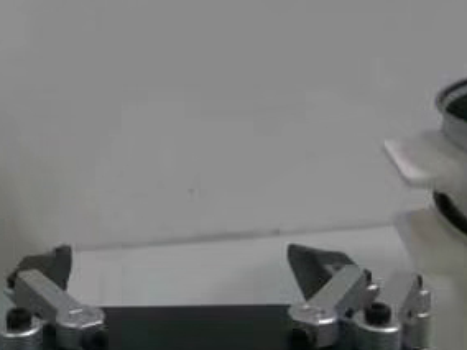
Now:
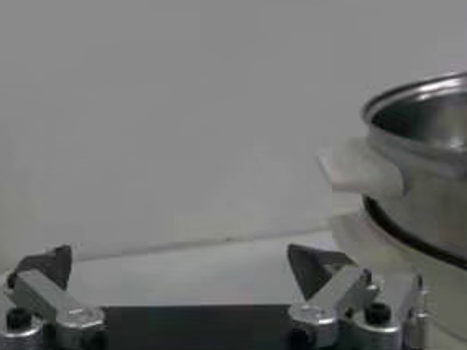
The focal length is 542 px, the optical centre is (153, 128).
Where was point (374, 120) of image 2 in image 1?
[450, 110]
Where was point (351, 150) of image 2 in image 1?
[424, 141]
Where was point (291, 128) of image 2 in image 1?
[347, 117]
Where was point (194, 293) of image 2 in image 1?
[240, 285]
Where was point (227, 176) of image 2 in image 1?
[277, 165]
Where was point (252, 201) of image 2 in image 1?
[302, 191]
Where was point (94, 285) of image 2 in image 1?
[137, 272]
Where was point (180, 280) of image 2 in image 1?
[225, 270]
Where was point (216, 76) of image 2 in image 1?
[268, 60]
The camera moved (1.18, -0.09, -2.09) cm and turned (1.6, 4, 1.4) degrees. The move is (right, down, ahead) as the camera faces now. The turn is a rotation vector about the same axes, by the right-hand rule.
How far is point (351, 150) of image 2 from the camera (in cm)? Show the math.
Match in image 1: (424, 141)
Lens distortion: small
Corrected for the turn = (424, 141) rotated by (-1.6, -4, -1.4) degrees = (379, 150)
Disparity in x = 379 - 351 = 28 px
Pixels from centre = 379 - 153 = 226 px
Depth = (focal length × move right - pixels from centre × move ahead) / disparity = (542 × 1.18 - 226 × (-2.09)) / 28 = (639.56 - (-472.34)) / 28 = 1111.9 / 28 = 39.7 cm
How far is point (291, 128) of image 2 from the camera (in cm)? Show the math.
Match in image 1: (347, 117)
Lens distortion: small
Corrected for the turn = (347, 117) rotated by (-1.6, -4, -1.4) degrees = (305, 128)
Disparity in x = 305 - 291 = 14 px
Pixels from centre = 305 - 153 = 152 px
Depth = (focal length × move right - pixels from centre × move ahead) / disparity = (542 × 1.18 - 152 × (-2.09)) / 14 = (639.56 - (-317.68)) / 14 = 957.24 / 14 = 68.4 cm
